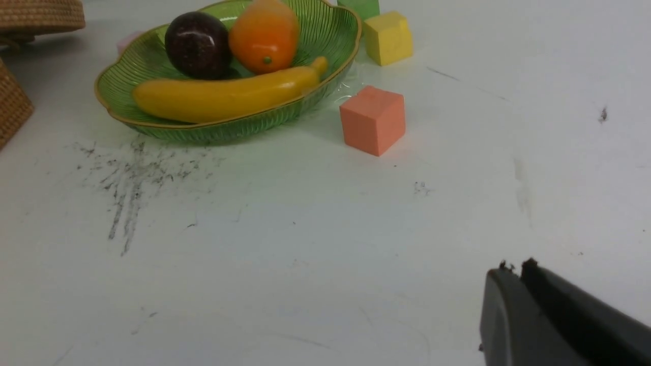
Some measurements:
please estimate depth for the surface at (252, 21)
41.4 cm

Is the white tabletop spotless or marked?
The white tabletop is marked with dark scuffs and scratches.

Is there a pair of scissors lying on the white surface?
No, there is no pair of scissors on the white surface.

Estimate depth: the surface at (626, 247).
25.7 cm

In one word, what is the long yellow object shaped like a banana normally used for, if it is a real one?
Eating

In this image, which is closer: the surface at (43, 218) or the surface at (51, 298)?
The surface at (51, 298)

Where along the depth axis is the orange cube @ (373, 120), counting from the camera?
32.8 cm

